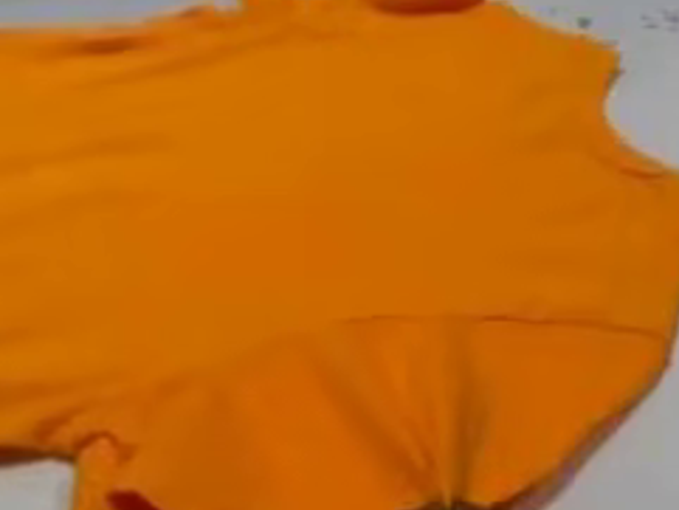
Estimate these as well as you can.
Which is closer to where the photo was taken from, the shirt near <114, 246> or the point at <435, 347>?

The point at <435, 347>.

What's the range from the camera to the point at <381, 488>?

Around 265 mm.

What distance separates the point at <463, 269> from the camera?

Around 347 mm.

